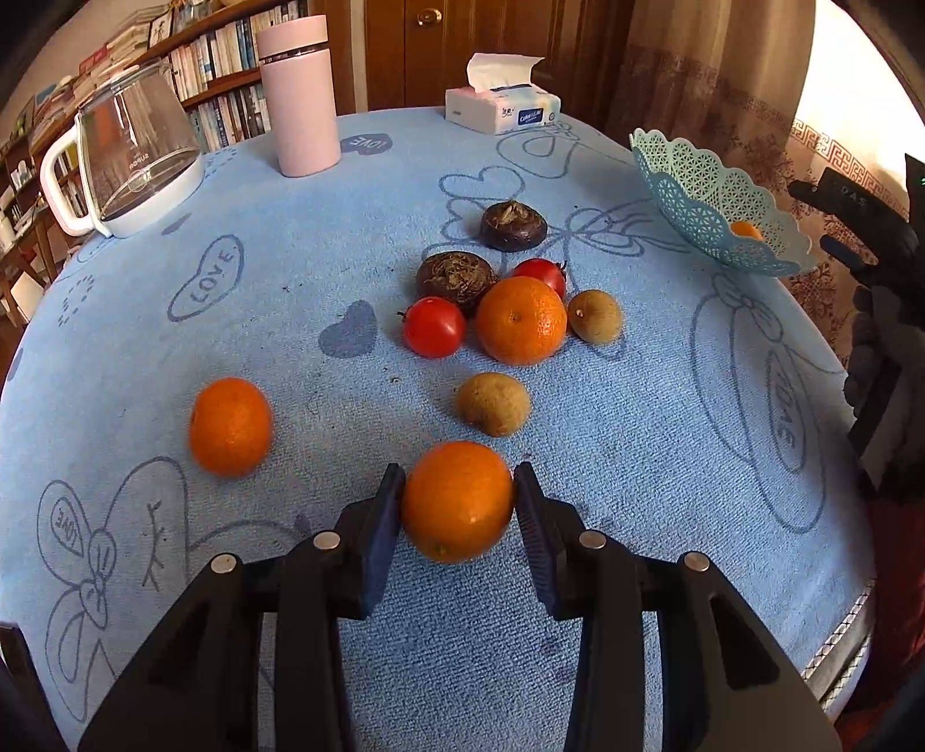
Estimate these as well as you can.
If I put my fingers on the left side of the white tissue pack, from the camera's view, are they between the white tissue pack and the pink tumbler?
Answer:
yes
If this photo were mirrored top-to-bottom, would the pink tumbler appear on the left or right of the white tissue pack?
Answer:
left
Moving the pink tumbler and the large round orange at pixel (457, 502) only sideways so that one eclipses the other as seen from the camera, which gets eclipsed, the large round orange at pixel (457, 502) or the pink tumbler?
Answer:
the pink tumbler
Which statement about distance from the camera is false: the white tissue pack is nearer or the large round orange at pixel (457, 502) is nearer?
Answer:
the white tissue pack is nearer
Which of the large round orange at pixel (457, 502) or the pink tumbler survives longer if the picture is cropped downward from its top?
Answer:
the large round orange
